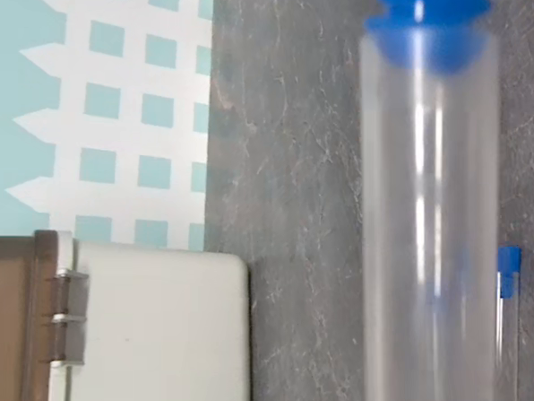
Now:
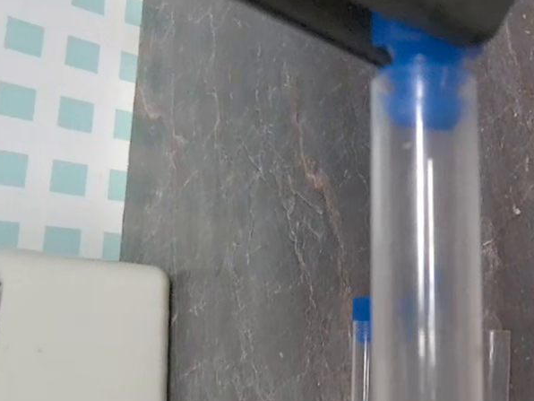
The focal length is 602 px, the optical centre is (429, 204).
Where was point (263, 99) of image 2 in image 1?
[327, 78]
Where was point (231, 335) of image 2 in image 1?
[306, 321]
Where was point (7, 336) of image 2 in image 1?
[96, 327]
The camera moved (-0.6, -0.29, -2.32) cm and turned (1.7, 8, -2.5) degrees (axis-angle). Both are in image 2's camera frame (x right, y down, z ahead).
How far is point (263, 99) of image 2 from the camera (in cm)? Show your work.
Same point in image 1: (327, 78)
Lens distortion: small, but non-square pixels can throw off triangulation
Estimated depth ≈ 41.3 cm
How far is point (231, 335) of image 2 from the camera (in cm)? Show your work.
Same point in image 1: (306, 321)
Lens distortion: small, but non-square pixels can throw off triangulation
Estimated depth ≈ 40.0 cm
